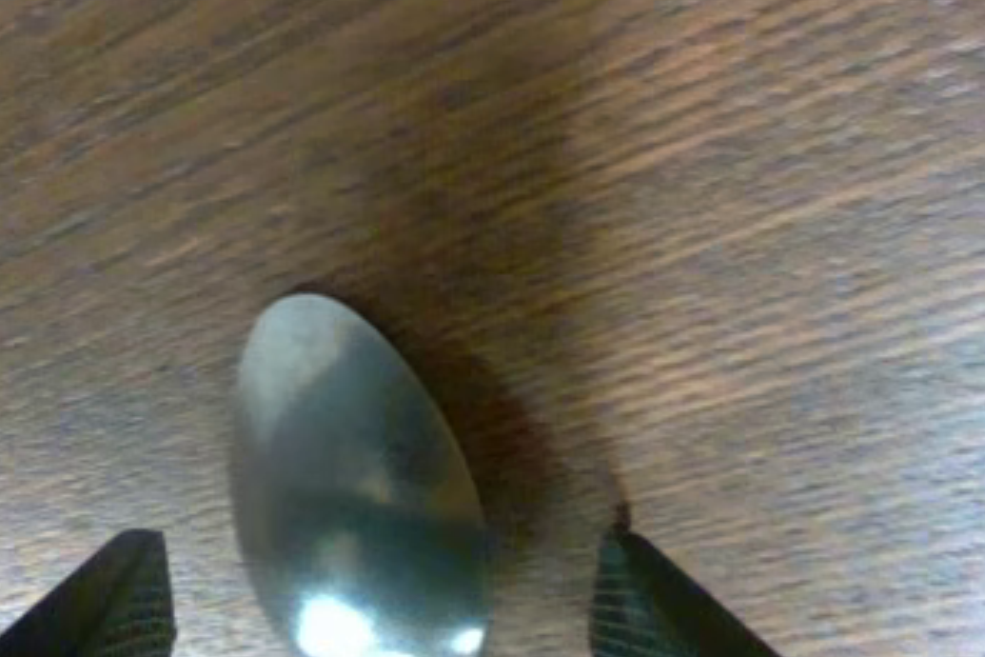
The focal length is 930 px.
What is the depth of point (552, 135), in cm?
8.8
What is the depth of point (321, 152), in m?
0.10
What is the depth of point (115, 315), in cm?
10.7
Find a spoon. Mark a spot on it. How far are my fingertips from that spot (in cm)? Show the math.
Where the fingertips would meet: pixel (369, 577), depth ≈ 9.5 cm
Spoon: pixel (358, 509), depth ≈ 9.5 cm
Ahead = object depth − fingertip depth = 9.5 − 9.5 = 0.0 cm
Right of the fingertips ≈ -0.1 cm
Down from the fingertips ≈ -0.7 cm
Distance = √(ahead² + right² + down²) = √(0.0² + (-0.1)² + (-0.7)²) = 0.7 cm
